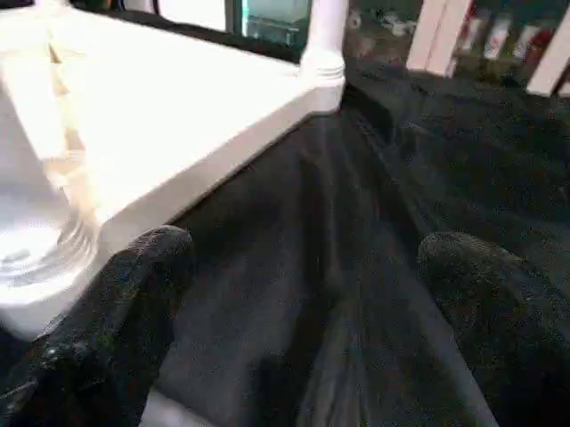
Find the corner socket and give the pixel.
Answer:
(36,240)

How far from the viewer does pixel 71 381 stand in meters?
0.053

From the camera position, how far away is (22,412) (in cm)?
4.8

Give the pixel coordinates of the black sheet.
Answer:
[356,177]
